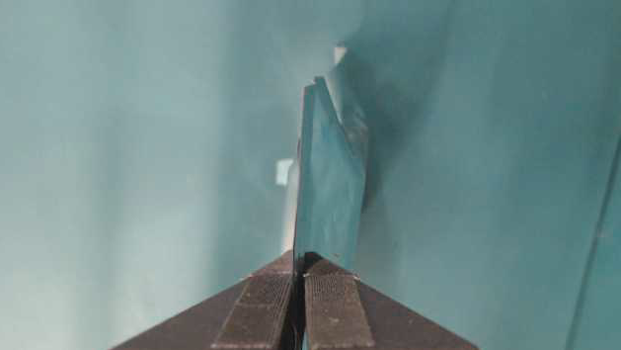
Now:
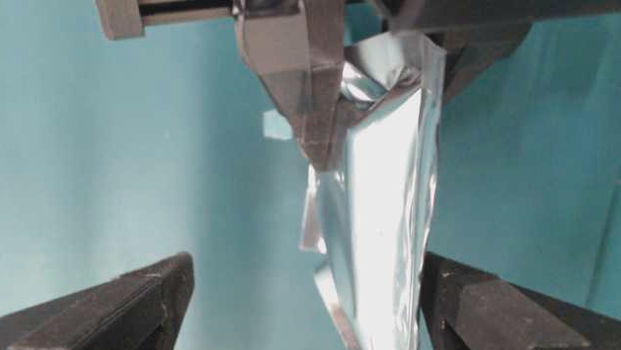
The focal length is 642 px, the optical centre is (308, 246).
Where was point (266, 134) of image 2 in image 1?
[278, 181]
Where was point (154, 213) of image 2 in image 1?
[171, 250]
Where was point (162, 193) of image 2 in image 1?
[179, 232]
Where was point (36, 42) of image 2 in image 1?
[73, 93]
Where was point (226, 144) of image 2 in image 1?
[240, 190]
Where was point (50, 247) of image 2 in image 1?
[73, 279]
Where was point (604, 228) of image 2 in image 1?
[583, 278]
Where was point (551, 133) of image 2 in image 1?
[534, 190]
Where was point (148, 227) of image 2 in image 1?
[164, 263]
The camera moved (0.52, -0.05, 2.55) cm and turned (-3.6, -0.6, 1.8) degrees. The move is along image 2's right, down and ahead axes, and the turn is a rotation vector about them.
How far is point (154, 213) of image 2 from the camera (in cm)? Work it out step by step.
Match in image 1: (171, 250)
Lens distortion: small
With the camera's turn undone = (171, 250) rotated by (3.6, 0.6, -1.8) degrees = (177, 214)
Parallax in x = 177 − 154 = 23 px
Pixels from centre = 177 − 308 = -131 px
Depth = (focal length × move right − pixels from centre × move ahead) / parallax = (642 × 0.52 − (-131) × 2.55) / 23 = (333.84 − (-334.05)) / 23 = 667.89 / 23 = 29.0 cm
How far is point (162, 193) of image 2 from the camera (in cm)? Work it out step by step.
Match in image 1: (179, 232)
Lens distortion: small
With the camera's turn undone = (179, 232) rotated by (3.6, 0.6, -1.8) degrees = (185, 196)
Parallax in x = 185 − 162 = 23 px
Pixels from centre = 185 − 308 = -123 px
Depth = (focal length × move right − pixels from centre × move ahead) / parallax = (642 × 0.52 − (-123) × 2.55) / 23 = (333.84 − (-313.65)) / 23 = 647.49 / 23 = 28.2 cm
